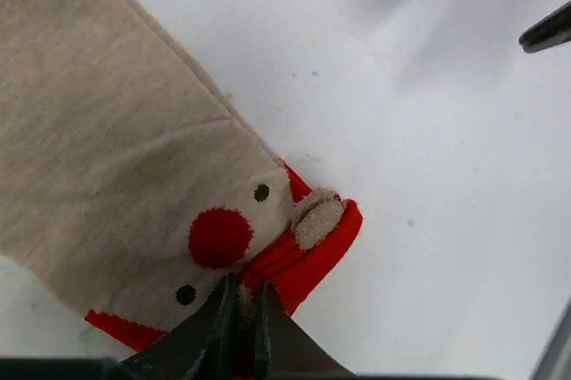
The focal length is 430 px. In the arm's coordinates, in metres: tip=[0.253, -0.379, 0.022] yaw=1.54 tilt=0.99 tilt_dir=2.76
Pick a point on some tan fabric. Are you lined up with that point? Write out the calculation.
Tan fabric: at (75, 140)
Where the gripper would land if it went straight down: (236, 286)
Offset right in the picture ≈ -0.056 m
Offset up in the picture ≈ 0.045 m
Picture right, in the arm's axes = (cos(yaw), sin(yaw)) = (cos(1.54), sin(1.54)) = (0.031, 1.000)
Picture up, in the arm's axes = (-sin(yaw), cos(yaw)) = (-1.000, 0.031)
Move = offset right × picture right + offset up × picture up = -0.056 × (0.031, 1.000) + 0.045 × (-1.000, 0.031) = (-0.047, -0.055) m
Target = tip + move = (0.253, -0.379) + (-0.047, -0.055) = (0.206, -0.434) m
Length of the move = √((-0.047)² + (-0.055)²) = 0.072 m
Lined up (within 0.02 m)? 0.072 ≥ 0.02, so no
